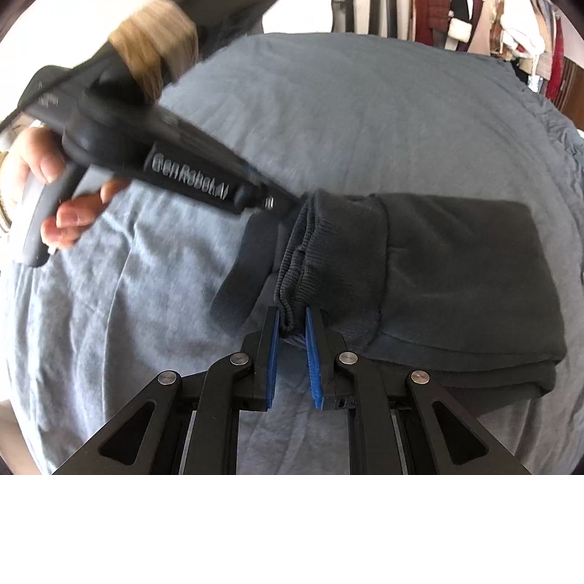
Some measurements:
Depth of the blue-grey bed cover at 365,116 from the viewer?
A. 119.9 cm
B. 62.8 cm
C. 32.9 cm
C

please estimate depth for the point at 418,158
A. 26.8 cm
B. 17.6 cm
A

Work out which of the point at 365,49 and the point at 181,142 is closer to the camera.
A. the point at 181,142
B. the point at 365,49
A

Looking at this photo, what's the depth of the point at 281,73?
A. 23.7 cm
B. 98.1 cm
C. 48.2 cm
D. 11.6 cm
C

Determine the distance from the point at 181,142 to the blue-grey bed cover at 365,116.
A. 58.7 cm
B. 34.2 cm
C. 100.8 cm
B

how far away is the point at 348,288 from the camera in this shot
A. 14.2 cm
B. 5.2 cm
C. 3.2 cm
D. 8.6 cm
A

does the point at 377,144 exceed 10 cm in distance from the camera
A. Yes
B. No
A

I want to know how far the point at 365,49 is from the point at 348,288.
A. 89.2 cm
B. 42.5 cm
A

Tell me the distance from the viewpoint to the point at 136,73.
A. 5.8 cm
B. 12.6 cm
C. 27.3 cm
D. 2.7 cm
A

